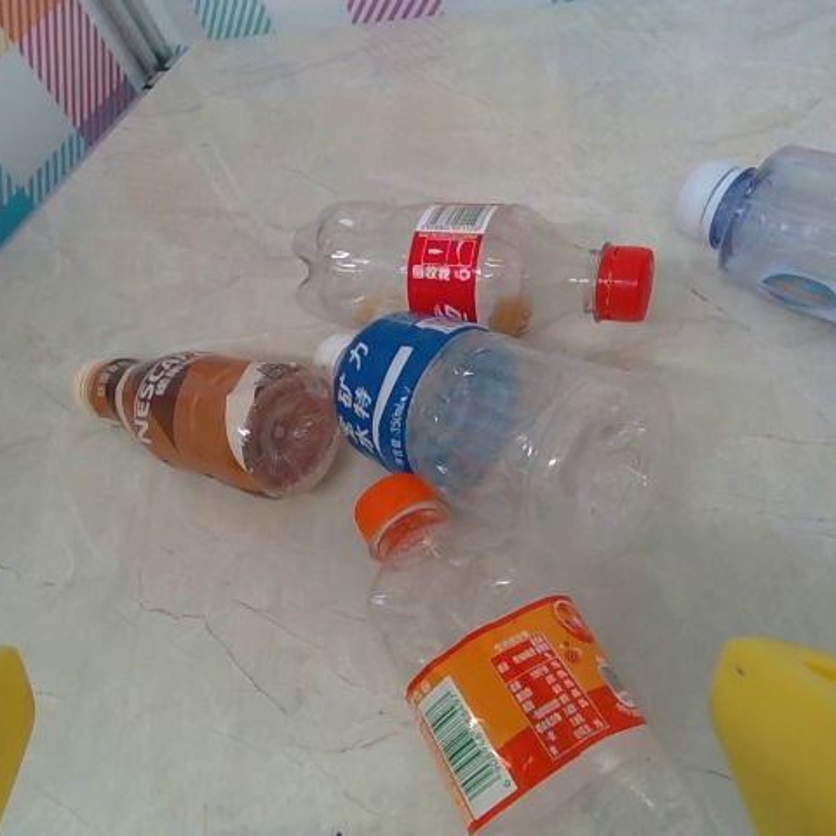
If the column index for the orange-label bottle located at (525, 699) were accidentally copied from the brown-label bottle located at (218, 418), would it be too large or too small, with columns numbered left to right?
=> too small
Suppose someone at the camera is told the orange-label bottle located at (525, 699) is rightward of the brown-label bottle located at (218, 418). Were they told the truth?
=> yes
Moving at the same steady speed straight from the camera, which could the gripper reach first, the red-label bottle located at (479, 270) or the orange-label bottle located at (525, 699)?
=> the orange-label bottle
